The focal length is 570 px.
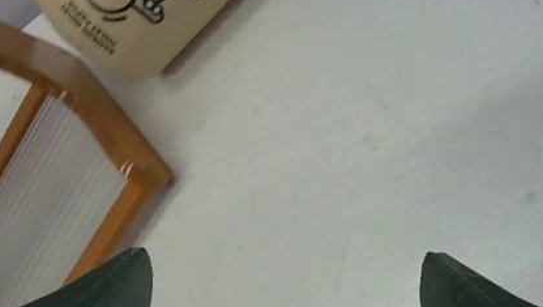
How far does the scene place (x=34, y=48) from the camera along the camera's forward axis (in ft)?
1.420

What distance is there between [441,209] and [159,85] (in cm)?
24.1

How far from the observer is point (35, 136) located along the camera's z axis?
499 millimetres

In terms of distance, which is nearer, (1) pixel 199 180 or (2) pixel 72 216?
(1) pixel 199 180

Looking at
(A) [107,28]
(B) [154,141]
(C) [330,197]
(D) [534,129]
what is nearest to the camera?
(D) [534,129]

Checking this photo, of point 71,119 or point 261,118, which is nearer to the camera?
point 261,118

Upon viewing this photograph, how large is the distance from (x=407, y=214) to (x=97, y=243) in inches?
8.60

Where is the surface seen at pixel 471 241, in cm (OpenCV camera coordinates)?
(9.5, 4.1, 26.1)

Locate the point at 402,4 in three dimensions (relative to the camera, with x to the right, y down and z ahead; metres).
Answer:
(0.073, -0.082, 0.317)

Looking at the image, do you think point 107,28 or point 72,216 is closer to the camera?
point 107,28

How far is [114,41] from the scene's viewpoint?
0.363 metres

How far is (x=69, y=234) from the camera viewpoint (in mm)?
454

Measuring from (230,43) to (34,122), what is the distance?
0.697 ft

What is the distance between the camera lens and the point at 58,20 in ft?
1.183

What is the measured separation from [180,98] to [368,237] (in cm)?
18.5

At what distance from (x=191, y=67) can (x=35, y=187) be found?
183 millimetres

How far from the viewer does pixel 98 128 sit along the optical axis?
0.394 metres

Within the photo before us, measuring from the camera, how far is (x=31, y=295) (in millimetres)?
465

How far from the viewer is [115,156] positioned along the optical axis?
375mm

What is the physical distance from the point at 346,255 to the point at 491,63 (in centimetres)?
12.2

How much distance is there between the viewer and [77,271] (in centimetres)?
39.7

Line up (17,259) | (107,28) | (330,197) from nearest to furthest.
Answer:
(330,197)
(107,28)
(17,259)

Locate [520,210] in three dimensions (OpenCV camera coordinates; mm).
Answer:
(113, 26, 251)
